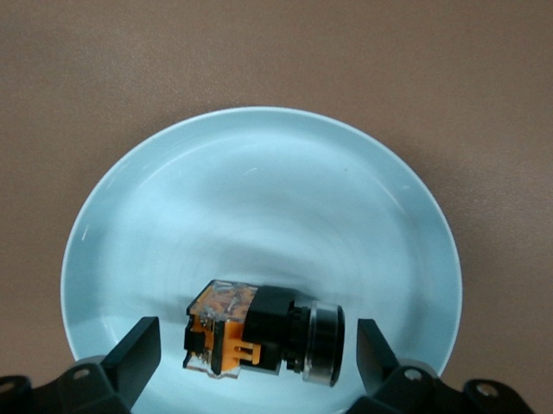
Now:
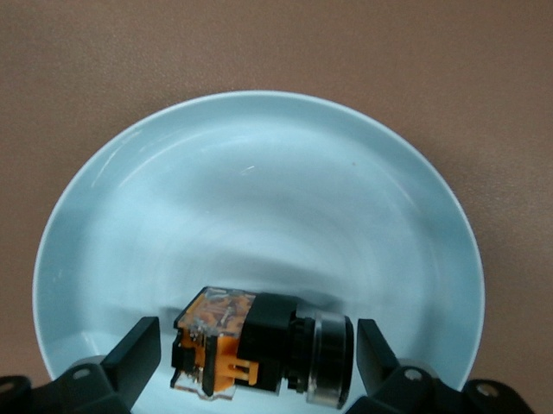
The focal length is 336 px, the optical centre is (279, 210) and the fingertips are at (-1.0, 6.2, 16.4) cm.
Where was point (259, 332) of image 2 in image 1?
[261, 318]
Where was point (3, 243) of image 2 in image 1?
[32, 241]
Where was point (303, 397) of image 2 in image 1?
[300, 376]
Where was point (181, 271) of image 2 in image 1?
[191, 265]
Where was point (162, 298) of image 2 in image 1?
[174, 289]
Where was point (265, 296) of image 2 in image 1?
[266, 288]
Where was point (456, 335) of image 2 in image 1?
[438, 323]
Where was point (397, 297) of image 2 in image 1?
[386, 289]
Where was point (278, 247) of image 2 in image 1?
[278, 243]
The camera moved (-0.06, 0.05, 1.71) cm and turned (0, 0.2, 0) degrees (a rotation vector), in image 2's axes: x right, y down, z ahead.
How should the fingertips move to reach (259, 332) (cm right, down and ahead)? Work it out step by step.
Same point in image 1: (261, 318)
Lens distortion: small
Corrected for the turn = (261, 318) rotated by (0, -0.2, 0) degrees = (260, 318)
Parallax in y = 318 − 332 = -14 px
Pixels from centre = 318 − 210 = 108 px
Depth = (focal length × move down − pixels from centre × move ahead) ÷ parallax = (336 × 0.05 − 108 × 1.71) ÷ (-14) = (16.8 − 184.68) ÷ (-14) = -167.88 ÷ (-14) = 12.0 cm
Right of the camera = (x − centre x) × depth ÷ focal length = (259 − 279) × 12.0 ÷ 336 = -0.7 cm
Down from the camera = (y − centre y) × depth ÷ focal length = (332 − 210) × 12.0 ÷ 336 = 4.4 cm
Offset = (right, down, depth) − fingertips = (-0.7, 4.4, 12.0) − (-1.0, 6.2, 16.4) = (0.3, -1.8, -4.4) cm
If I closed now, would that point be between the fingertips? no
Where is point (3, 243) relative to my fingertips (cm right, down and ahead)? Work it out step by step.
Same point in image 1: (32, 241)
Lens distortion: small
Corrected for the turn = (32, 241) rotated by (0, -0.2, 0) degrees = (30, 241)
Parallax in x = 30 − 3 = 27 px
Pixels from centre = 30 − 279 = -249 px
Depth = (focal length × move right − pixels from centre × move ahead) ÷ parallax = (336 × (-0.06) − (-249) × 1.71) ÷ 27 = (-20.16 − (-425.79)) ÷ 27 = 405.63 ÷ 27 = 15.0 cm
Right of the camera ≈ -12.5 cm
Down from the camera ≈ 1.5 cm
Offset = (right, down, depth) − fingertips = (-12.5, 1.5, 15.0) − (-1.0, 6.2, 16.4) = (-11.5, -4.7, -1.4) cm
If I closed now, would that point be between the fingertips? no
